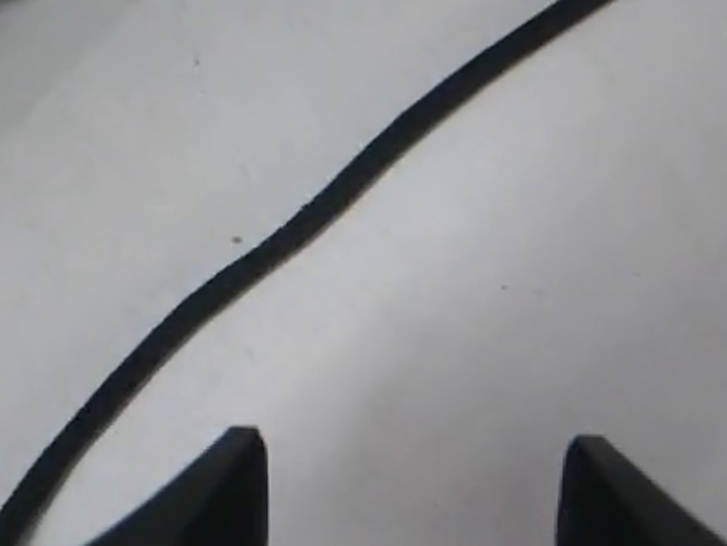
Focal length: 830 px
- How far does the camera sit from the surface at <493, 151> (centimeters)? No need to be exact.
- 19 cm
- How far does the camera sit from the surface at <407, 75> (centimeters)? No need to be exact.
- 19 cm
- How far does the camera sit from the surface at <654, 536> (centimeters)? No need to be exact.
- 9 cm
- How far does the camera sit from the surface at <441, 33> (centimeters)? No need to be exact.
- 19 cm
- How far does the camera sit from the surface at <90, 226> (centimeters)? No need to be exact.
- 20 cm
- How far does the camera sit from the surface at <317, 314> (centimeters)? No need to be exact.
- 19 cm
